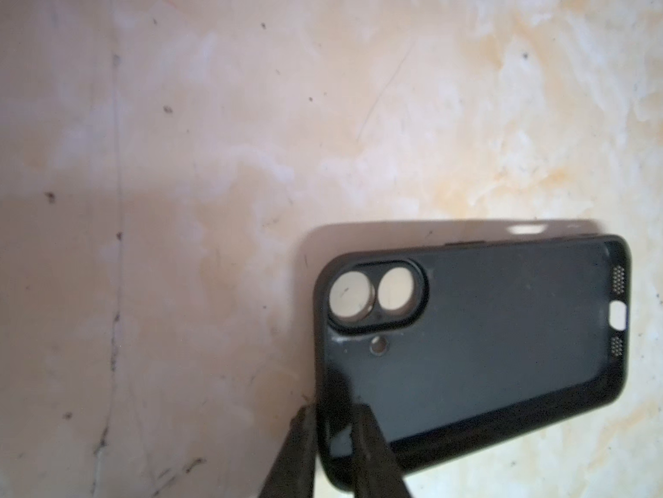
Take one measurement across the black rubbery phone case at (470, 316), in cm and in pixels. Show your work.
Physical size: about 7.7 cm
Edge pixels: (464, 243), (483, 448)
Size in pixels = sqrt((483 - 464)^2 + (448 - 243)^2) = 206 px
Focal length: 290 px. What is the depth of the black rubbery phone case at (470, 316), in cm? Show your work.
Distance = focal length * physical size / size in pixels = 290 * 7.7 / 206 = 10.8 cm
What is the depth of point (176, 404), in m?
0.085
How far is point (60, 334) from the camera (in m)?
0.076
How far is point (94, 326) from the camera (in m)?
0.078
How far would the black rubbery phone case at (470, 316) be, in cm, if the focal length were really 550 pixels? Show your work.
Distance = focal length * physical size / size in pixels = 550 * 7.7 / 206 = 20.6 cm
